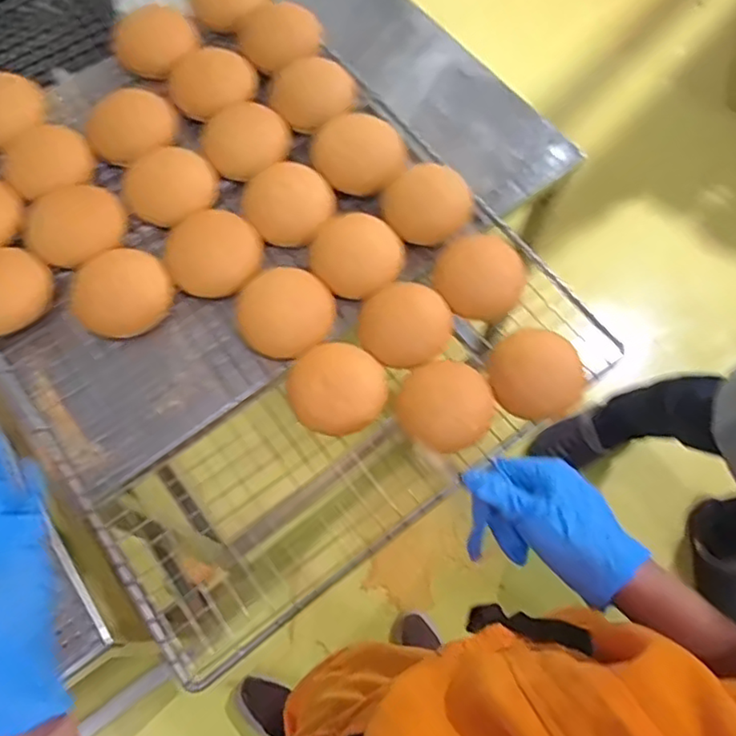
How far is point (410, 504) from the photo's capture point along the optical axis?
0.587 metres

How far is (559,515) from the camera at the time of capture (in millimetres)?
410

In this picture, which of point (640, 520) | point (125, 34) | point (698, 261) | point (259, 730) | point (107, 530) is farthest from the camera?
point (698, 261)

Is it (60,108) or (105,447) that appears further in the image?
(60,108)

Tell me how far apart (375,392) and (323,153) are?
0.932 feet

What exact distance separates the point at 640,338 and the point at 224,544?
1339mm

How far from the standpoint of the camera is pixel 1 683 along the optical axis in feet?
1.053

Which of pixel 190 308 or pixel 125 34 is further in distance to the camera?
pixel 125 34

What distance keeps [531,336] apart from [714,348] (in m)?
1.223

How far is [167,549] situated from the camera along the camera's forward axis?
0.571 metres

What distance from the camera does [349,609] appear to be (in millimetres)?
1392

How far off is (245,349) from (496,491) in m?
0.341

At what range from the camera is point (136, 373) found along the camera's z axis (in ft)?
2.100

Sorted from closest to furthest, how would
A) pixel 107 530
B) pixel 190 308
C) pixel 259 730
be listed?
pixel 107 530
pixel 190 308
pixel 259 730

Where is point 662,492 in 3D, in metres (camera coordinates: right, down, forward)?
(0.692, 0.293, 1.455)

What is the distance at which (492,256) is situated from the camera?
650mm

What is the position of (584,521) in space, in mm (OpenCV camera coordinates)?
(144, 102, 412)

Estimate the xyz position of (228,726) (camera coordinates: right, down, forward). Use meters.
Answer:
(-0.277, 0.711, 1.227)

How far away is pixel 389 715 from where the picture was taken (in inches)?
13.87

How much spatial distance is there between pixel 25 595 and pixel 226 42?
2.260 feet

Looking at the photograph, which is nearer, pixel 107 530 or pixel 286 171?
pixel 107 530

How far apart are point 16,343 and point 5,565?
1.208 ft

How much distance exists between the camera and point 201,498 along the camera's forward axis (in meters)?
0.574
